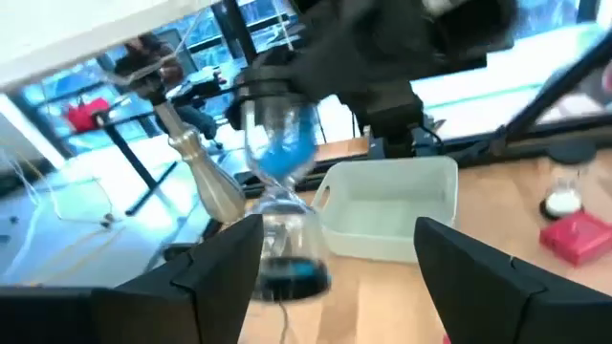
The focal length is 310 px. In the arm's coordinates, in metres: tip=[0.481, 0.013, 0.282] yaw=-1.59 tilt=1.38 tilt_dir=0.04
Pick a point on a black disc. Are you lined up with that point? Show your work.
Black disc: pixel (294, 278)
Going straight down, the gripper lands: below the image
Offset right in the image: about -0.027 m
Offset up in the image: about 0.007 m
Image right, in the arm's axes = (cos(yaw), sin(yaw)) = (cos(-1.59), sin(-1.59)) = (-0.019, -1.000)
Image up, in the arm's axes = (-sin(yaw), cos(yaw)) = (1.000, -0.019)
Move = offset right * image right + offset up * image up = -0.027 * (-0.019, -1.000) + 0.007 * (1.000, -0.019) = (0.008, 0.027) m
Target = tip + move = (0.481, 0.013) + (0.008, 0.027) = (0.489, 0.040) m
Distance to move = sqrt(0.008^2 + 0.027^2) = 0.028 m
Lined up (within 0.02 m)? 0.028 >= 0.02, so no
